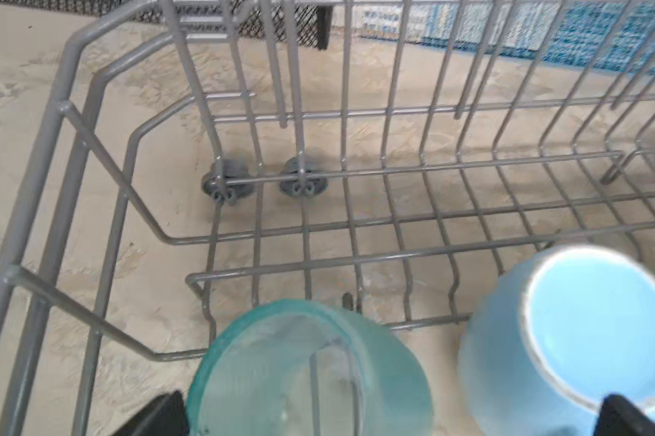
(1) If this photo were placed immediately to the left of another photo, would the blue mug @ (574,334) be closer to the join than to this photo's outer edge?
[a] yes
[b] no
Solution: [a] yes
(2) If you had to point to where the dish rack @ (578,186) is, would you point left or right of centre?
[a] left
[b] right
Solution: [b] right
